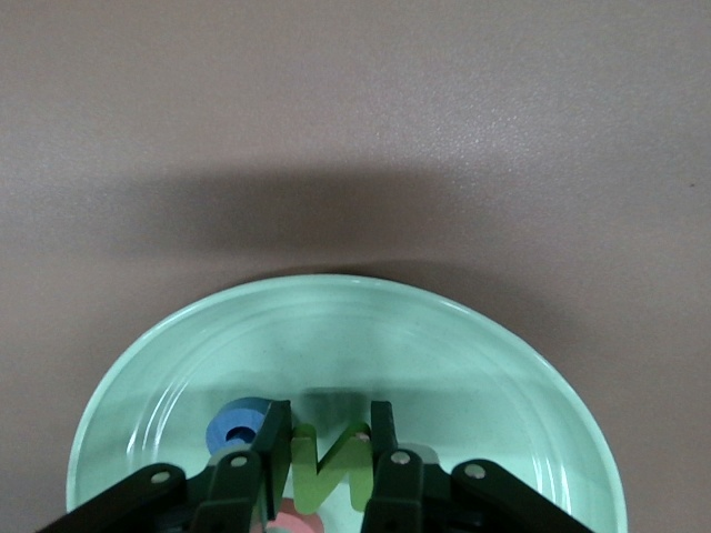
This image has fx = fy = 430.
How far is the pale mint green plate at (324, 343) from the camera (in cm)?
14.4
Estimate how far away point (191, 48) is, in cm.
14.2
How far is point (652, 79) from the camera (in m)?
0.133
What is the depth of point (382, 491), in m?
0.098
